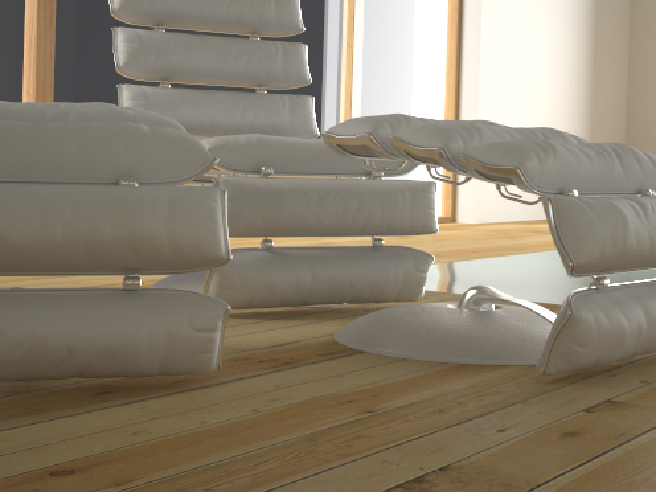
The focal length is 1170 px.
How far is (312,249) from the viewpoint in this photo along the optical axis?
2.64 metres

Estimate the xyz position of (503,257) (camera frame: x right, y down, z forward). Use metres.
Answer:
(0.64, 0.04, 4.25)

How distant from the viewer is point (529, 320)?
86.6 inches

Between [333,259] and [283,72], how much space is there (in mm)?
804

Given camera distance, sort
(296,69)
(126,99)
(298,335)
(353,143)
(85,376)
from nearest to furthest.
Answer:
(85,376), (353,143), (298,335), (126,99), (296,69)

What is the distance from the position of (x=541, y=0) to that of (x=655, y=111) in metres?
1.52

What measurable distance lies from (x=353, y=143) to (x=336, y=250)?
0.56 metres

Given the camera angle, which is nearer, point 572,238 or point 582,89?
point 572,238

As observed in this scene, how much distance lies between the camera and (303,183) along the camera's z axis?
256 cm

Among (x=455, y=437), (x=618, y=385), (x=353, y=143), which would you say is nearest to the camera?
(x=455, y=437)

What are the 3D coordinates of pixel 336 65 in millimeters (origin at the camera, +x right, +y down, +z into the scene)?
(41, -853, 5504)

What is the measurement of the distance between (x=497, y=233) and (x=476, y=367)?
364 centimetres

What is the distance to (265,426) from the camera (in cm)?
155

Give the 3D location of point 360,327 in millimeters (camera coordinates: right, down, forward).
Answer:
(63, 154, 2246)

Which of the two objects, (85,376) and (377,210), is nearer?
(85,376)

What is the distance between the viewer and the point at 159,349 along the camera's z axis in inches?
68.7

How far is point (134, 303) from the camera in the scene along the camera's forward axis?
1751 millimetres

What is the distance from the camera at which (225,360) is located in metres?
2.02

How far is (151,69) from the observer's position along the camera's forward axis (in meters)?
3.06

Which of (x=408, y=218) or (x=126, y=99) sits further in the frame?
(x=126, y=99)

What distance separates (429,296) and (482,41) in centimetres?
358

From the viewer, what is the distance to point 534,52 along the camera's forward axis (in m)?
6.82

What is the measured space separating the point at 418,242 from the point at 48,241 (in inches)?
129
